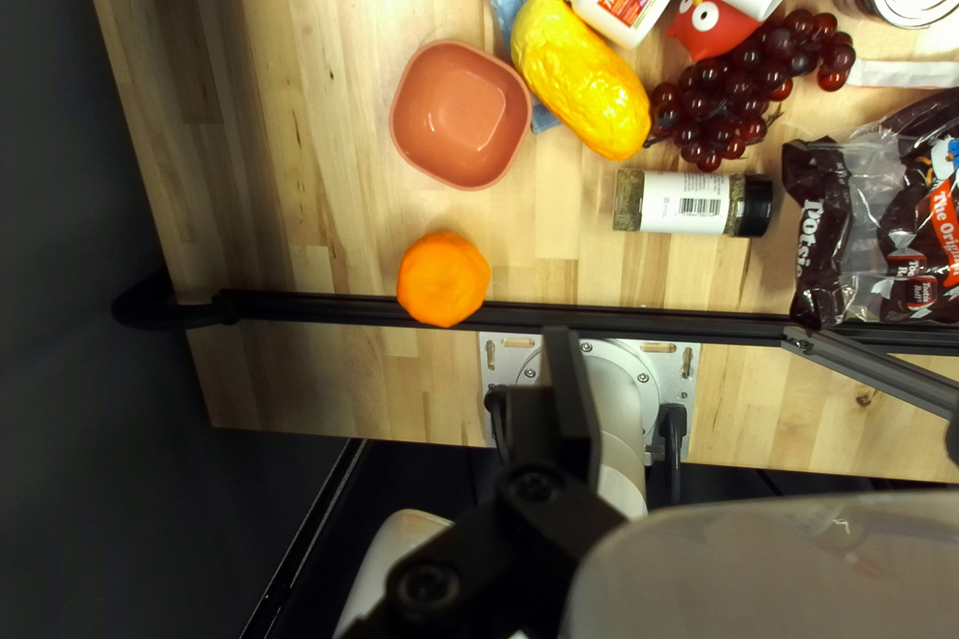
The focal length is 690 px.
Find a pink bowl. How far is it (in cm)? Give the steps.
Location: (462, 110)
Endpoints: (399, 85), (520, 145)
Size in pixels = √((520 − 399)² + (145 − 85)²) = 135 px
Physical size ≈ 9.5 cm
Depth = focal length × physical size ÷ size in pixels = 690 × 9.5 ÷ 135 = 48.6 cm
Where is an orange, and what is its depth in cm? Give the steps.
Location: (445, 268)
Endpoints: (409, 312), (474, 247)
Size in pixels = √((474 − 409)² + (312 − 247)²) = 92 px
Physical size ≈ 7.1 cm
Depth = focal length × physical size ÷ size in pixels = 690 × 7.1 ÷ 92 = 53.2 cm
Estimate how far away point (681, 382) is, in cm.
59.0
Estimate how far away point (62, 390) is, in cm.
54.8
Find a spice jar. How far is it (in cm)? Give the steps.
Location: (669, 202)
Endpoints: (614, 199), (772, 207)
Size in pixels = √((772 − 614)² + (207 − 199)²) = 158 px
Physical size ≈ 10.7 cm
Depth = focal length × physical size ÷ size in pixels = 690 × 10.7 ÷ 158 = 46.7 cm
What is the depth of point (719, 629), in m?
0.065
